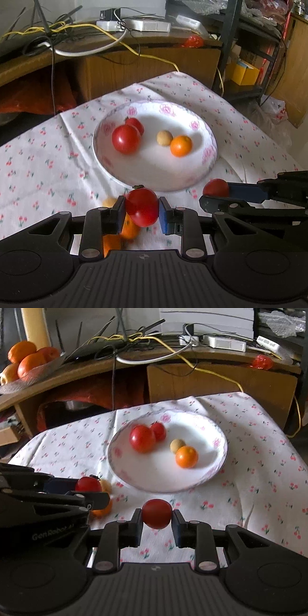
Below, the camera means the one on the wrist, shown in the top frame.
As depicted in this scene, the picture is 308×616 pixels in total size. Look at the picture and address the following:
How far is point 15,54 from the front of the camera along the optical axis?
0.255 meters

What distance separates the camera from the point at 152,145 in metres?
0.276

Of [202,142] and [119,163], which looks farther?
[202,142]

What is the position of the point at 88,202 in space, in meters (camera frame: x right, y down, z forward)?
(-0.086, 0.064, 0.213)

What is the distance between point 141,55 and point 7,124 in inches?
14.56

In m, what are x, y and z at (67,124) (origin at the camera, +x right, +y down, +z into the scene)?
(-0.160, -0.055, 0.297)

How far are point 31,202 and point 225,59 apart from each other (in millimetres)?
690

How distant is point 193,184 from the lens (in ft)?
0.684

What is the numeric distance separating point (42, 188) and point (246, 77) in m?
1.046

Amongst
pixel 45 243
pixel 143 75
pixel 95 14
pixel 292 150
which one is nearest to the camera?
pixel 45 243

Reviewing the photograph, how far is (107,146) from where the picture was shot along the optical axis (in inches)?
9.90

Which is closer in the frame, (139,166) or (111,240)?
(111,240)

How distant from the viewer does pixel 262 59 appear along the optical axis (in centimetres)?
85.4

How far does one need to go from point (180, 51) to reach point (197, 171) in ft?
1.159

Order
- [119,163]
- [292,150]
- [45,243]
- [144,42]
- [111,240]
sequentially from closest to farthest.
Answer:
[45,243] < [111,240] < [119,163] < [144,42] < [292,150]

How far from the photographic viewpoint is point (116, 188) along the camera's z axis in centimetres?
23.1

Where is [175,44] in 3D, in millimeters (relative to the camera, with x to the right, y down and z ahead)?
(61, -295, 411)

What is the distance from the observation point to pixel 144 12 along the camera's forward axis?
558mm

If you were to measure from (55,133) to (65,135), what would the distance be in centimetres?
2.4

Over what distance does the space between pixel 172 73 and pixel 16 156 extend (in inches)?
16.25

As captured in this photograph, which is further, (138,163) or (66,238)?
(138,163)

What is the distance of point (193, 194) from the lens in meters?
0.237

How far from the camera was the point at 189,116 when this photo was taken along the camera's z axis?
11.68 inches
